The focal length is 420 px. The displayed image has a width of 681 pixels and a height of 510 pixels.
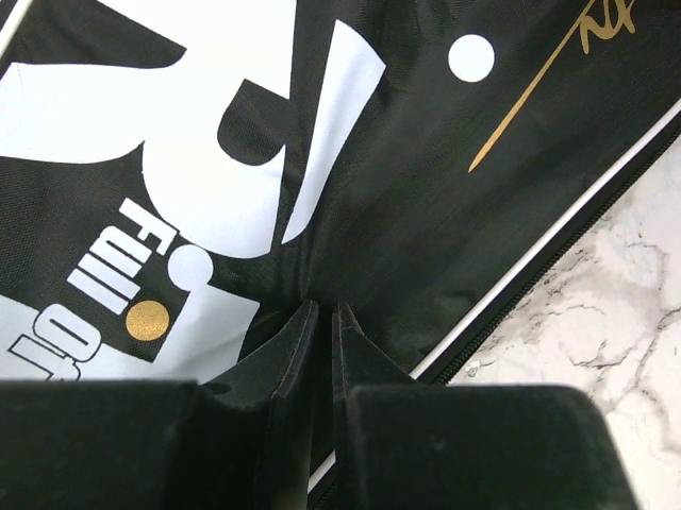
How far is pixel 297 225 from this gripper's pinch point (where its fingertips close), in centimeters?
3.3

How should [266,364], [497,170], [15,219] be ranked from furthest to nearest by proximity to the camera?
[497,170] → [15,219] → [266,364]

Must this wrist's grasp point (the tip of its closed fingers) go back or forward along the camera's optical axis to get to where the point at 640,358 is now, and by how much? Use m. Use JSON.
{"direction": "forward", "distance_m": 0.044}

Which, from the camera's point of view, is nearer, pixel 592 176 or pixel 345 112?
pixel 345 112

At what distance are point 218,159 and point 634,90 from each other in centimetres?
16.1

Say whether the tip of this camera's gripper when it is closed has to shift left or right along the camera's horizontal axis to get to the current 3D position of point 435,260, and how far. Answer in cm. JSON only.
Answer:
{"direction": "right", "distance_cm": 4.0}

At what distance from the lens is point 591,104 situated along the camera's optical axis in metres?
0.16

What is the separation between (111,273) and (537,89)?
0.16 meters

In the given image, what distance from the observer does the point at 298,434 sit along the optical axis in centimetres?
10.0

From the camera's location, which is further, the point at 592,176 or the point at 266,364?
the point at 592,176

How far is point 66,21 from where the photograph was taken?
0.13 metres

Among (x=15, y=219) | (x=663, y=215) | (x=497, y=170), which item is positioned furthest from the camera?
(x=663, y=215)

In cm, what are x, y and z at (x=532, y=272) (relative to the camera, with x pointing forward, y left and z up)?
(16.2, -7.4, -0.5)

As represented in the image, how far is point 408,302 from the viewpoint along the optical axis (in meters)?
0.15

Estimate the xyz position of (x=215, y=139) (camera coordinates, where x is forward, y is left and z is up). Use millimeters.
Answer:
(139, 43, 40)

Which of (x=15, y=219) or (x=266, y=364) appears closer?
(x=266, y=364)

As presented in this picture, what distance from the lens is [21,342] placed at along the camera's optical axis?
13.2cm

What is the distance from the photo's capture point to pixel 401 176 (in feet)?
0.48

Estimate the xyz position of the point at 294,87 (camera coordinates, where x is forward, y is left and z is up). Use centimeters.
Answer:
(14.1, 1.7, 5.9)

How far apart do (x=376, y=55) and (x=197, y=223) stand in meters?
0.08

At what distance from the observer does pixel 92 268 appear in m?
0.13

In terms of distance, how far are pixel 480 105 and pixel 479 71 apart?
0.47 inches

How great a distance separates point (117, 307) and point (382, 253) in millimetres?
91

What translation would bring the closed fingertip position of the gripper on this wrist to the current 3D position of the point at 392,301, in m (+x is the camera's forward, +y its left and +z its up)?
(0.004, -0.024, 0.004)

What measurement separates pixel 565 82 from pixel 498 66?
0.092 feet

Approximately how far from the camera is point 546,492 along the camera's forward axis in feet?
0.10

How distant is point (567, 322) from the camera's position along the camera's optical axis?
0.18 metres
